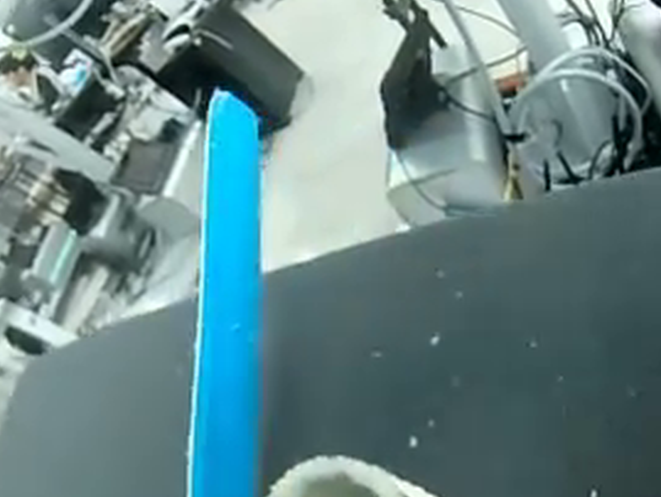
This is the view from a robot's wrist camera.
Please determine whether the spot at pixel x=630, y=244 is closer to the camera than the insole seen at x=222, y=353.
no
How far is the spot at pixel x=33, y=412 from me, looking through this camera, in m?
0.462m
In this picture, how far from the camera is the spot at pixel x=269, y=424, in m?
0.240m
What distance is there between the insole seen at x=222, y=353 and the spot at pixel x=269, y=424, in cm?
16.0cm
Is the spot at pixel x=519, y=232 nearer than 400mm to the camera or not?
yes
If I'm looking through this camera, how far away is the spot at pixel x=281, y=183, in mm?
1930mm
